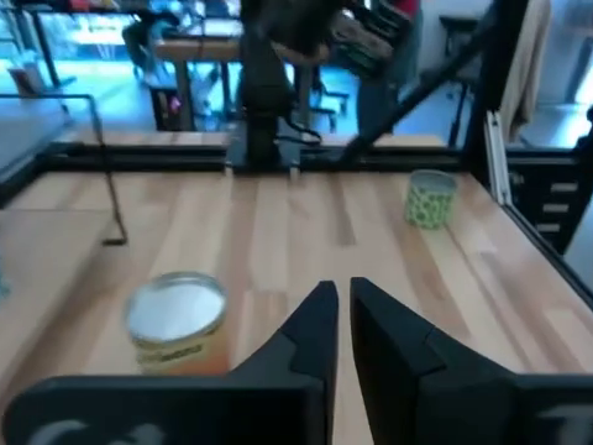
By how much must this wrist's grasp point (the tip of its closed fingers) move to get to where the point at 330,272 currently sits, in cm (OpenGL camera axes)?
(2.7, -3.8, -35.2)

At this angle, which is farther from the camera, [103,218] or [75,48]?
[75,48]

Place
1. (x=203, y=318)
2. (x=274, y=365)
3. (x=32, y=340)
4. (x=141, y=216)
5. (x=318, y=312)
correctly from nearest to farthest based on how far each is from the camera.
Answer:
(x=274, y=365)
(x=318, y=312)
(x=203, y=318)
(x=32, y=340)
(x=141, y=216)

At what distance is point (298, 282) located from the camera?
0.446 metres

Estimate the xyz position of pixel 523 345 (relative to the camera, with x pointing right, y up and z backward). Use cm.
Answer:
(21.6, -11.7, -37.4)

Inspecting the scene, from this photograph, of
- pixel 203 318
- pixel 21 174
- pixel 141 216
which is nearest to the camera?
pixel 203 318

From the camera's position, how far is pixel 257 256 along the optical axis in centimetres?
48.4

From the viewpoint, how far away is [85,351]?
0.361 meters

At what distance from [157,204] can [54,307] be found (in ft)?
0.815

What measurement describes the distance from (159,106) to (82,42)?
166.8 cm

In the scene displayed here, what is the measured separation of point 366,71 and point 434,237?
0.881 feet

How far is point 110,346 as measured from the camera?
36.7 cm

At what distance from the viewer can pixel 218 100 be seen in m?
2.860

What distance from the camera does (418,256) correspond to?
0.490m

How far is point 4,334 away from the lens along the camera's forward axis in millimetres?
321

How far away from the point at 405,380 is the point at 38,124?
11.478ft

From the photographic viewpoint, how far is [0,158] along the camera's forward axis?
25.41 inches

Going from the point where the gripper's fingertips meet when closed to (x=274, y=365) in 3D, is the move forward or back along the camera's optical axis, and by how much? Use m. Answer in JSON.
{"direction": "back", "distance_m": 0.048}

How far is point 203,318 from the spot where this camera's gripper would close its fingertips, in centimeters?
18.3

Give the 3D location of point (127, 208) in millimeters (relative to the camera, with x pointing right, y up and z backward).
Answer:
(-240, 20, -574)

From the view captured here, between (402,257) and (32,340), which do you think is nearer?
(32,340)

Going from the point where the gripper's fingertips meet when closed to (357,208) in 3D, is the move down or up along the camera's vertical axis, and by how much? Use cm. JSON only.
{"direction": "up", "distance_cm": 4.1}

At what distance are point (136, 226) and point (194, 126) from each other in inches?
65.52

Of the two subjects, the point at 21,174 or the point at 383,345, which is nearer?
the point at 383,345

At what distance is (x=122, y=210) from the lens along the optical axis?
56.8 centimetres

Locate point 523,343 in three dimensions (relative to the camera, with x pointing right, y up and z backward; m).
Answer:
(0.217, -0.115, -0.375)

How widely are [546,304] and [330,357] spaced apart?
44.7 cm
